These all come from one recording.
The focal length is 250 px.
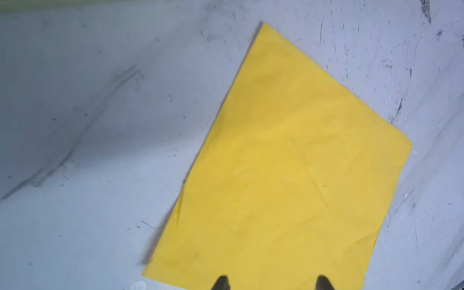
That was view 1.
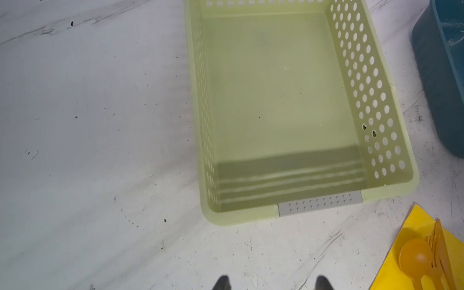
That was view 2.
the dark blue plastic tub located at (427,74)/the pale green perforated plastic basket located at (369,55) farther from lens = the dark blue plastic tub
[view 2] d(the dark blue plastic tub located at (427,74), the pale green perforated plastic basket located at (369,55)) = 13cm
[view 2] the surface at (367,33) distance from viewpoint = 28cm
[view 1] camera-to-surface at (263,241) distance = 21cm
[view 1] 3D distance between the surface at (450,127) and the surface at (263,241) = 26cm
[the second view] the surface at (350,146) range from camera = 31cm
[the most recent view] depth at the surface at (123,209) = 31cm
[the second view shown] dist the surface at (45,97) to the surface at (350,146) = 38cm
